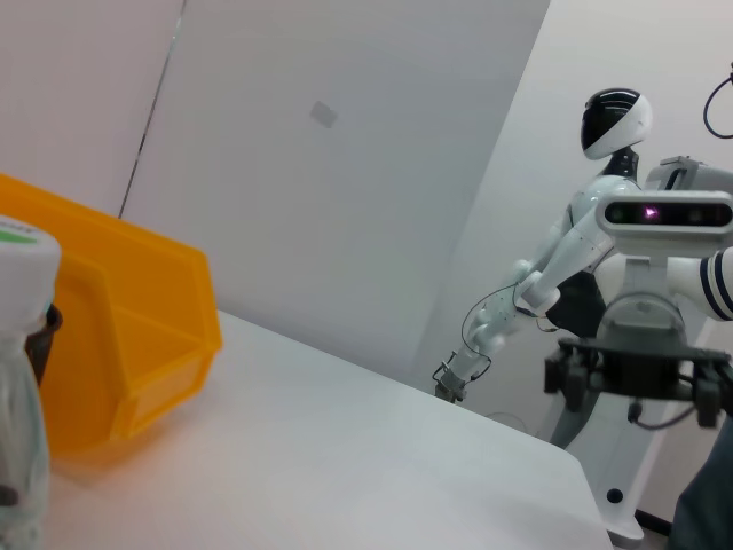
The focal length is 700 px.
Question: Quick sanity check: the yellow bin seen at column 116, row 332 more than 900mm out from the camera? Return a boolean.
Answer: False

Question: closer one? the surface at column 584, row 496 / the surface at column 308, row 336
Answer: The surface at column 584, row 496.

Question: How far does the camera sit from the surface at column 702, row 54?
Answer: Roughly 2266mm.

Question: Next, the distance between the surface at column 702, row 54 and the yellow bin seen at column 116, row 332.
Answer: Roughly 2379mm.

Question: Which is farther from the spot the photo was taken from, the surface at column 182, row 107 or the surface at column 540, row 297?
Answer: The surface at column 540, row 297.

